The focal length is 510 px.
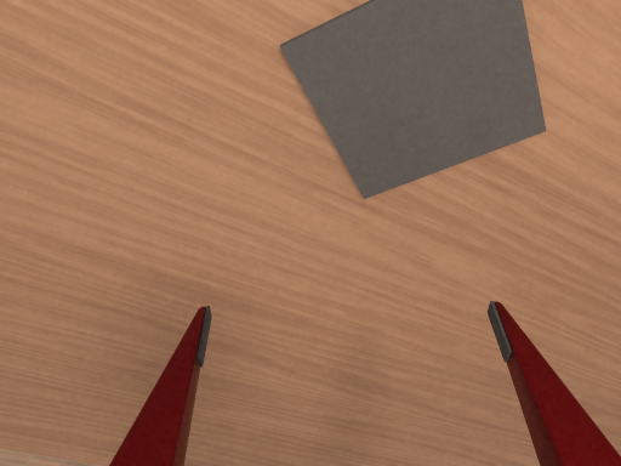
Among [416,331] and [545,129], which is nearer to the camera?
[545,129]

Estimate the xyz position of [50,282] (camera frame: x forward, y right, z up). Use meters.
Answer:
(0.298, -0.152, -0.029)

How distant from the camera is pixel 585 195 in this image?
26.3 cm

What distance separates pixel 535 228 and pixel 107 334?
27.2cm

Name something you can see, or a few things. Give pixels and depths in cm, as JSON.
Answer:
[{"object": "tile", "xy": [419, 85], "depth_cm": 21.3}]

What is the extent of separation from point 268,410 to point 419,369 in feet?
0.425

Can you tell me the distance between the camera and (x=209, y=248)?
0.282 m

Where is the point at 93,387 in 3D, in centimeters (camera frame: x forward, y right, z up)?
(38.6, -16.3, -11.7)

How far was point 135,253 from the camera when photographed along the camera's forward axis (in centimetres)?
28.3

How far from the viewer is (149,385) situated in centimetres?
38.6

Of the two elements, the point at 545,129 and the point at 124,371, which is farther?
the point at 124,371

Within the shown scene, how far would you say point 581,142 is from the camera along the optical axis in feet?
0.785

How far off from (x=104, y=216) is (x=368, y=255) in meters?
0.143

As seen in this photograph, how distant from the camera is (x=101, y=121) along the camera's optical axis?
22.4cm

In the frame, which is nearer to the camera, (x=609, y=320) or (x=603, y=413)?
(x=609, y=320)

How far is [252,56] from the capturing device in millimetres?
205

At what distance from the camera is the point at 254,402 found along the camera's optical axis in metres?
0.410

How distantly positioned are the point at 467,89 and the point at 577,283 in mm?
166
